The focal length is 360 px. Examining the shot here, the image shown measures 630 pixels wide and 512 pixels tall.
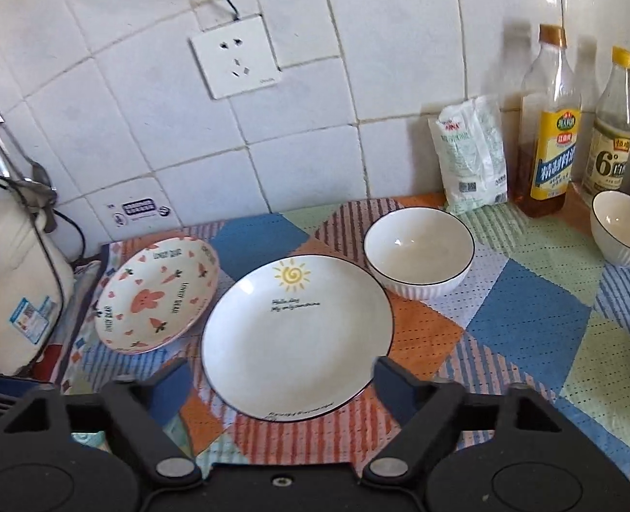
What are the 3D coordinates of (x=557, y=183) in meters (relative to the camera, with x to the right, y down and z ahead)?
(0.332, -0.104, 0.406)

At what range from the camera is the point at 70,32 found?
32.3 centimetres

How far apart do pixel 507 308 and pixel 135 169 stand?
534mm

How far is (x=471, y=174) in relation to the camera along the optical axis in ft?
1.390

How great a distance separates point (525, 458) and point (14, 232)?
0.601 m

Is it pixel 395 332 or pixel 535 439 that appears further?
pixel 395 332

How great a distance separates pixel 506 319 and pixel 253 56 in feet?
1.342

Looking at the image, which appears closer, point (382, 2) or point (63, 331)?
point (382, 2)

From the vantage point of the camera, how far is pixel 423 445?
0.063 m

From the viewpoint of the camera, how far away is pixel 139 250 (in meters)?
0.556

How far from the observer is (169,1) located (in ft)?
1.051

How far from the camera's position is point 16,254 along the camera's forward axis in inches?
15.59

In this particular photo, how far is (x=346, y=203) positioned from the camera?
1.719 ft

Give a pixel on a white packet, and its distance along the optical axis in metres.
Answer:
[473,154], 0.416 metres

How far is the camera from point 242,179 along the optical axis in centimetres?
51.0

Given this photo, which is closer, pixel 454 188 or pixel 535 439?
pixel 535 439

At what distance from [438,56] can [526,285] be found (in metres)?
0.289

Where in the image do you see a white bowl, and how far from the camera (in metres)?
(418, 251), 0.407 metres

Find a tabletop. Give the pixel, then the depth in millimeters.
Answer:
(529, 329), 334 millimeters

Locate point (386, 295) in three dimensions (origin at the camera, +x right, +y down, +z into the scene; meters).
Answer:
(0.072, 0.039, 0.361)
